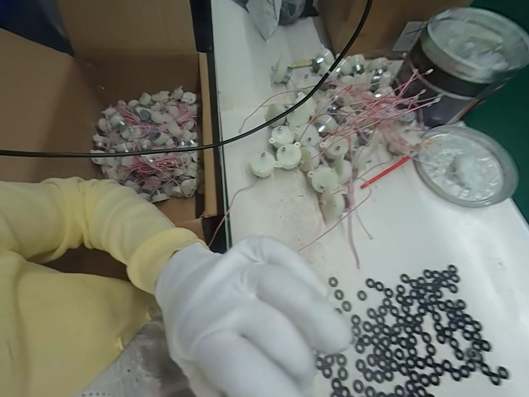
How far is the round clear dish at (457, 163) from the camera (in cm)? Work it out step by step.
Edges: (414, 165), (515, 165)
Real size ≈ 14.6 cm
Apparent size = 515 - 414 = 101 px
Focal length ≈ 230 px
Distance = focal length · real size / apparent size = 230 · 14.6 / 101 = 33.2 cm
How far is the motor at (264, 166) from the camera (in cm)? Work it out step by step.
Edges: (252, 173), (273, 156)
Real size ≈ 3.6 cm
Apparent size = √((273 - 252)² + (173 - 156)²) = 27 px
Distance = focal length · real size / apparent size = 230 · 3.6 / 27 = 30.7 cm
